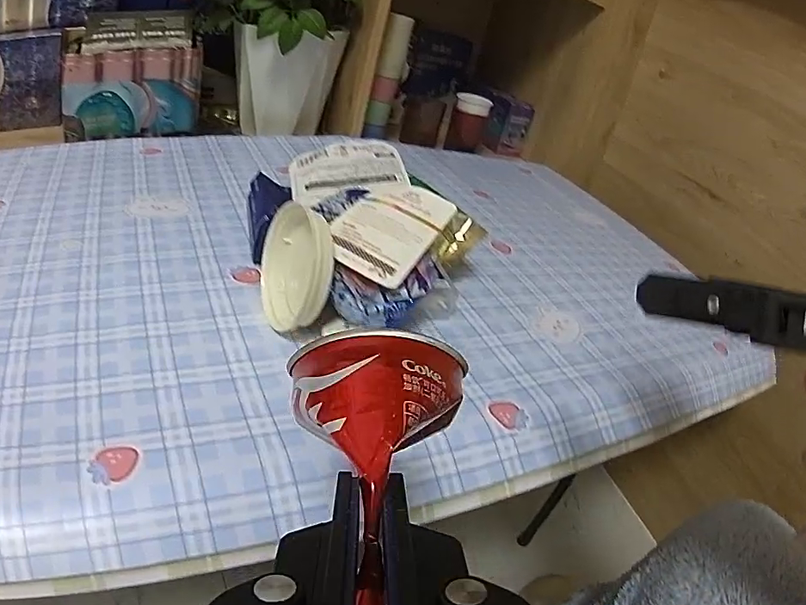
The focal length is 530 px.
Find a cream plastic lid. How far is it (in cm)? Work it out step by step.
Pixel: (295, 265)
Edge pixels: (297, 203), (297, 329)
Size in the image = 329 - 203 = 126 px
True size ≈ 8.9 cm
Depth = focal length * true size / size in the image = 530 * 8.9 / 126 = 37.4 cm
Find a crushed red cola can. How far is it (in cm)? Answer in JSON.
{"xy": [372, 393], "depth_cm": 13.2}
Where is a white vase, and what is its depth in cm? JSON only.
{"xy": [286, 90], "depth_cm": 71.1}
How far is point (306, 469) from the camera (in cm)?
29.4
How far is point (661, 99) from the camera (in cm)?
80.2
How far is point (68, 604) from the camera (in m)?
0.61
